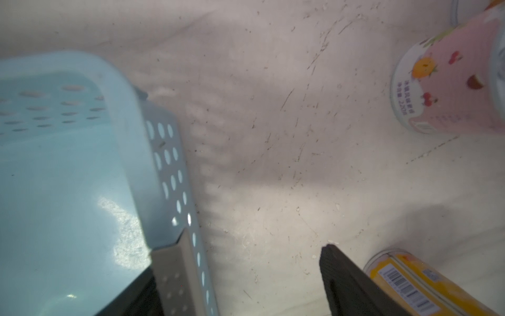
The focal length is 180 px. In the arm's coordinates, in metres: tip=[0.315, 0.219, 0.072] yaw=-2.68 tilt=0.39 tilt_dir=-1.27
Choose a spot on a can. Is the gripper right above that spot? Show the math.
Can: at (414, 284)
Spot straight below the gripper: (246, 212)
Error right in the image ≈ 0.127 m
Error up in the image ≈ -0.045 m
Image right, in the arm's axes = (cos(yaw), sin(yaw)) = (cos(-2.68), sin(-2.68)) = (-0.895, -0.445)
Image up, in the arm's axes = (-sin(yaw), cos(yaw)) = (0.445, -0.895)
Move = error right × image right + error up × image up = 0.127 × (-0.895, -0.445) + (-0.045) × (0.445, -0.895) = (-0.134, -0.016) m
New position = tip + move = (0.315, 0.219) + (-0.134, -0.016) = (0.181, 0.203) m
Distance to move = √((-0.134)² + (-0.016)²) = 0.135 m
Lined up (within 0.02 m)? 0.135 ≥ 0.02, so no
